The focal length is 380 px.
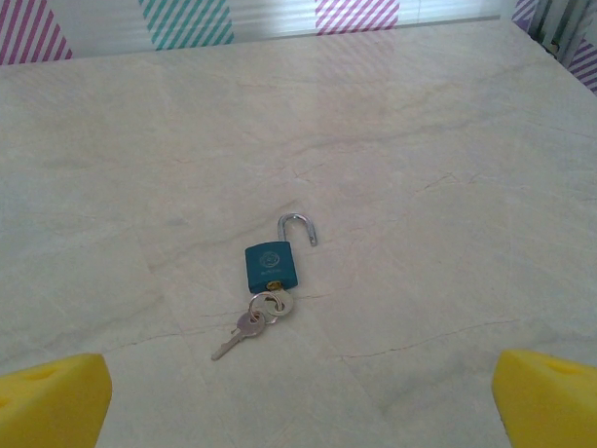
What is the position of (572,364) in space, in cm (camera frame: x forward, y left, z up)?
(8.0, -5.8, -3.0)

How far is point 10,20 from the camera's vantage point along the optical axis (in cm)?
38.0

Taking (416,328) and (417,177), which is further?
(417,177)

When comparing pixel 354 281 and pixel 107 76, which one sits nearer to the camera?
pixel 354 281

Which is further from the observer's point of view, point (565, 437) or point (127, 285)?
point (127, 285)

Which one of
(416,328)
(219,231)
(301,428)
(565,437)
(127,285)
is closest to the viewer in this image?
(565,437)

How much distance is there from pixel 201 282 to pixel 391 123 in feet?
0.608

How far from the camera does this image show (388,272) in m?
0.201

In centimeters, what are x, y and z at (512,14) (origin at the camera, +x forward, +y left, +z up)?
(41.5, -23.2, 22.7)

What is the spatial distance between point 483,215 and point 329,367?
12.9 centimetres

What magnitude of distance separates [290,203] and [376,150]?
0.253ft

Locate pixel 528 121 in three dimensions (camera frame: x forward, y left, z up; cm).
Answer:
(28.3, -17.0, 7.6)

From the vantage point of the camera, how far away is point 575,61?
408 mm

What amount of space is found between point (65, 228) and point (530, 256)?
0.270 m

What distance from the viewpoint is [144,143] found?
0.954 feet

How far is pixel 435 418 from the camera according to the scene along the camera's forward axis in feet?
0.500

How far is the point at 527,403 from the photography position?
0.081m

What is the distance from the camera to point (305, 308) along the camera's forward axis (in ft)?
0.621

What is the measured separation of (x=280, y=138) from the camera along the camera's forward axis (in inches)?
11.22

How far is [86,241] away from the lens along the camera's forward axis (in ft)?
0.745

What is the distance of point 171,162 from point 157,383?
0.522ft

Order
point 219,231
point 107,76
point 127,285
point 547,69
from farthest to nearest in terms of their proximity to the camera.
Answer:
point 107,76 → point 547,69 → point 219,231 → point 127,285
